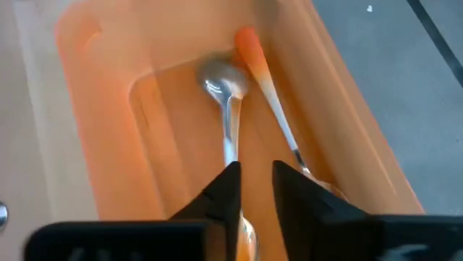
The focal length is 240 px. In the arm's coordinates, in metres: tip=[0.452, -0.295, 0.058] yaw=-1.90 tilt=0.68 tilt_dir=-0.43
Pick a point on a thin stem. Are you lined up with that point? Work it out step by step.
Thin stem: pixel (231, 148)
Going straight down, the gripper lands at: (245, 182)
Offset right in the picture ≈ -0.010 m
Offset up in the picture ≈ 0.023 m
Picture right, in the arm's axes = (cos(yaw), sin(yaw)) = (cos(-1.90), sin(-1.90)) = (-0.323, -0.946)
Picture up, in the arm's axes = (-sin(yaw), cos(yaw)) = (0.946, -0.323)
Move = offset right × picture right + offset up × picture up = -0.010 × (-0.323, -0.946) + 0.023 × (0.946, -0.323) = (0.025, 0.002) m
New position = tip + move = (0.452, -0.295) + (0.025, 0.002) = (0.477, -0.293) m
Distance to move = √(0.025² + 0.002²) = 0.025 m
Lined up (within 0.02 m)? 0.025 ≥ 0.02, so no
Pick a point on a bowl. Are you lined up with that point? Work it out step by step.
Bowl: pixel (163, 138)
Going straight down, the gripper lands at: (245, 182)
Offset right in the picture ≈ -0.058 m
Offset up in the picture ≈ 0.031 m
Picture right, in the arm's axes = (cos(yaw), sin(yaw)) = (cos(-1.90), sin(-1.90)) = (-0.323, -0.946)
Picture up, in the arm's axes = (-sin(yaw), cos(yaw)) = (0.946, -0.323)
Move = offset right × picture right + offset up × picture up = -0.058 × (-0.323, -0.946) + 0.031 × (0.946, -0.323) = (0.048, 0.045) m
New position = tip + move = (0.452, -0.295) + (0.048, 0.045) = (0.500, -0.250) m
Distance to move = √(0.048² + 0.045²) = 0.066 m
Lined up (within 0.02 m)? 0.066 ≥ 0.02, so no
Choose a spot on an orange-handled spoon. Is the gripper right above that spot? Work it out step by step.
Orange-handled spoon: pixel (251, 51)
Going straight down, the gripper lands at: (245, 182)
Offset right in the picture ≈ 0.003 m
Offset up in the picture ≈ 0.092 m
Picture right, in the arm's axes = (cos(yaw), sin(yaw)) = (cos(-1.90), sin(-1.90)) = (-0.323, -0.946)
Picture up, in the arm's axes = (-sin(yaw), cos(yaw)) = (0.946, -0.323)
Move = offset right × picture right + offset up × picture up = 0.003 × (-0.323, -0.946) + 0.092 × (0.946, -0.323) = (0.086, -0.033) m
New position = tip + move = (0.452, -0.295) + (0.086, -0.033) = (0.538, -0.328) m
Distance to move = √(0.086² + (-0.033)²) = 0.092 m
Lined up (within 0.02 m)? 0.092 ≥ 0.02, so no
